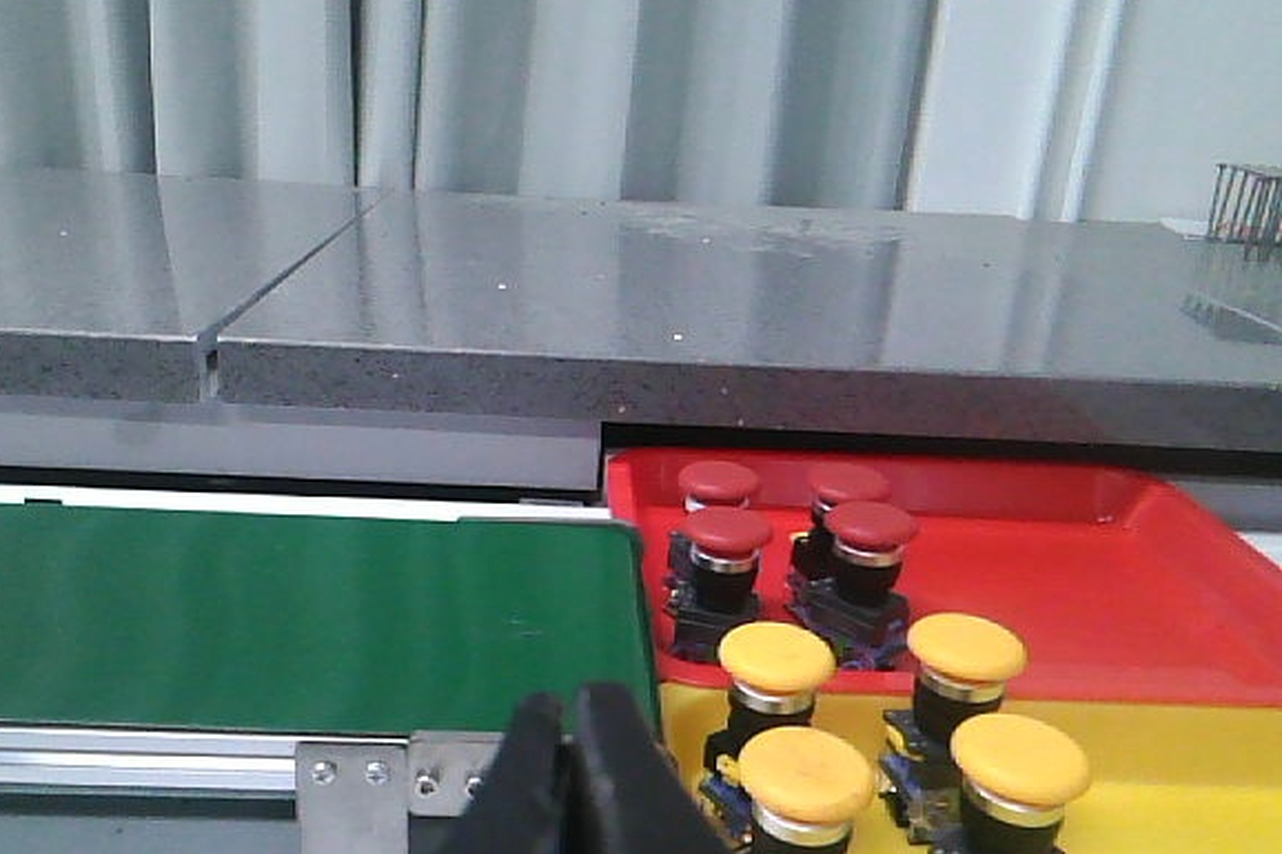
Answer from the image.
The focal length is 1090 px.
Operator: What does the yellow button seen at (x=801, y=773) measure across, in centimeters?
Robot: 3.7
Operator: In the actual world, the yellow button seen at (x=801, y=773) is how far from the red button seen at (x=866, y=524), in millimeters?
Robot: 175
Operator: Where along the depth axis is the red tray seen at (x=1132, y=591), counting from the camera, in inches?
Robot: 22.5
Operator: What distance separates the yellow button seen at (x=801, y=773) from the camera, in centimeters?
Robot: 30.9
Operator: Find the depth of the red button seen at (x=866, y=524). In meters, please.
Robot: 0.461
